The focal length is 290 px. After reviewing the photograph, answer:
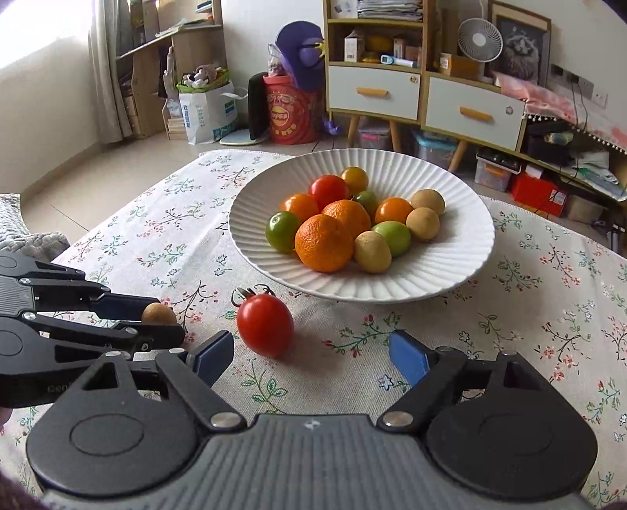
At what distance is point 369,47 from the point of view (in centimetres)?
88.9

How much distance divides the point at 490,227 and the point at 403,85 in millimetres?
921

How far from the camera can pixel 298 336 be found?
0.589 feet

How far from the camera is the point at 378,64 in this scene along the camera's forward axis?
2.743ft

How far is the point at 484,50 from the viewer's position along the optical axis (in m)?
0.685

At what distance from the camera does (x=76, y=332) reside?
0.340 ft

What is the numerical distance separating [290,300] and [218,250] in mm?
88

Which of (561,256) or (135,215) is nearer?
(561,256)

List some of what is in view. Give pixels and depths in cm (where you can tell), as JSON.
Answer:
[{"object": "drawer cabinet", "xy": [374, 92], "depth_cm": 90.7}, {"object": "small white fan", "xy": [480, 40]}, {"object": "red bucket", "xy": [290, 112], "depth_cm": 116.8}]

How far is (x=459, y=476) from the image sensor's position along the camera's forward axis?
36mm

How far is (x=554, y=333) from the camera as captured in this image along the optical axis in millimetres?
161

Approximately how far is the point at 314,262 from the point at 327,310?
3.7 cm

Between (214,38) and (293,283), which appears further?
(214,38)

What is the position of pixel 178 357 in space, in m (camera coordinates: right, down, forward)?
(-0.046, 0.032, 0.091)

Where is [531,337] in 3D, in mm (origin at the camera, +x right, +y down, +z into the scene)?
(160, 51, 162)

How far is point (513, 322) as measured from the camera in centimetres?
17.4

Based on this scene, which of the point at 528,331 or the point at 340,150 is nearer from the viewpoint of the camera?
the point at 528,331

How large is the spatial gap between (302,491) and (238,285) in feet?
0.615
